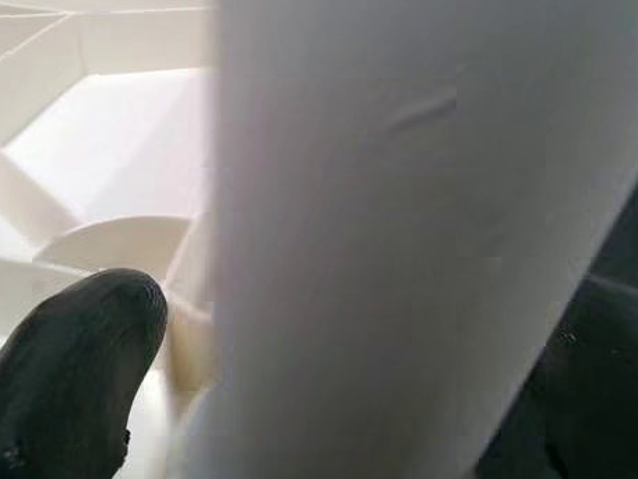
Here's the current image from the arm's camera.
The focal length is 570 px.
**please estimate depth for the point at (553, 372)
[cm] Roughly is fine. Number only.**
8

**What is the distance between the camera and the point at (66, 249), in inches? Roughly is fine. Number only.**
5

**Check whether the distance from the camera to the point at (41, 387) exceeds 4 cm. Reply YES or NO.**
YES

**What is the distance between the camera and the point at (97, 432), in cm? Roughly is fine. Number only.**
7

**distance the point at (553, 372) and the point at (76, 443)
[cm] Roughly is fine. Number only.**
6

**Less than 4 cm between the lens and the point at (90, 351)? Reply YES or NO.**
NO

